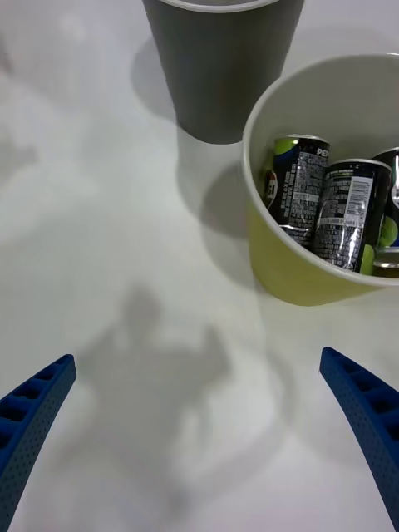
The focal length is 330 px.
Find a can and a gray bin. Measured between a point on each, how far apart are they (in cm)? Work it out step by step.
Can: pixel (352, 204), depth ≈ 26.5 cm
Gray bin: pixel (212, 67), depth ≈ 37.0 cm
Offset across the image ≈ 20.8 cm
Depth offset = 37.0 - 26.5 = 10.5 cm
Distance = sqrt(offset across the image^2 + depth offset^2) = sqrt(20.8^2 + 10.5^2) = 23.3 cm
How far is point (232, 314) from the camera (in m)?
0.442
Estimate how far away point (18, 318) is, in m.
0.454
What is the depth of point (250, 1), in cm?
38.1
